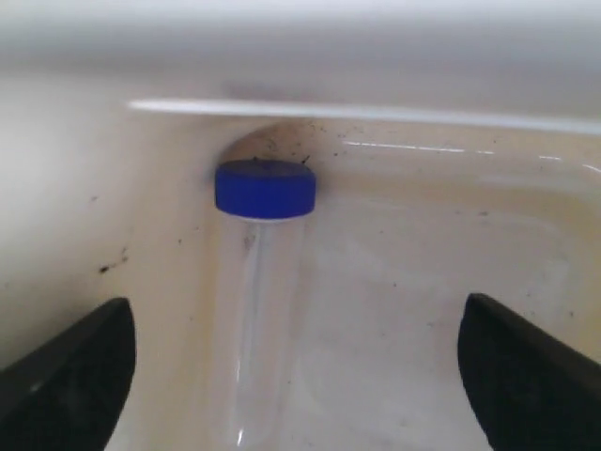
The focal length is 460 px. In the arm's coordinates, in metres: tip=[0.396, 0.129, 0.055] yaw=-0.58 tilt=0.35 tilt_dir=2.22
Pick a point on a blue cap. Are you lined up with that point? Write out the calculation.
Blue cap: pixel (264, 188)
Going straight down, the gripper lands at: (338, 267)
Gap right in the picture ≈ -0.019 m
Gap up in the picture ≈ 0.031 m
Picture right, in the arm's axes = (cos(yaw), sin(yaw)) = (cos(-0.58), sin(-0.58)) = (0.836, -0.548)
Picture up, in the arm's axes = (-sin(yaw), cos(yaw)) = (0.548, 0.836)
Move = gap right × picture right + gap up × picture up = -0.019 × (0.836, -0.548) + 0.031 × (0.548, 0.836) = (0.001, 0.036) m
New position = tip + move = (0.396, 0.129) + (0.001, 0.036) = (0.397, 0.165) m
Length of the move = √(0.001² + 0.036²) = 0.036 m
Lined up (within 0.02 m)? 0.036 ≥ 0.02, so no
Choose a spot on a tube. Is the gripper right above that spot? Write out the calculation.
Tube: pixel (258, 311)
Going straight down, the gripper lands at: (338, 267)
Gap right in the picture ≈ -0.030 m
Gap up in the picture ≈ -0.021 m
Picture right, in the arm's axes = (cos(yaw), sin(yaw)) = (cos(-0.58), sin(-0.58)) = (0.836, -0.548)
Picture up, in the arm's axes = (-sin(yaw), cos(yaw)) = (0.548, 0.836)
Move = gap right × picture right + gap up × picture up = -0.030 × (0.836, -0.548) + (-0.021) × (0.548, 0.836) = (-0.037, -0.001) m
New position = tip + move = (0.396, 0.129) + (-0.037, -0.001) = (0.359, 0.128) m
Length of the move = √((-0.037)² + (-0.001)²) = 0.037 m
Lined up (within 0.02 m)? 0.037 ≥ 0.02, so no
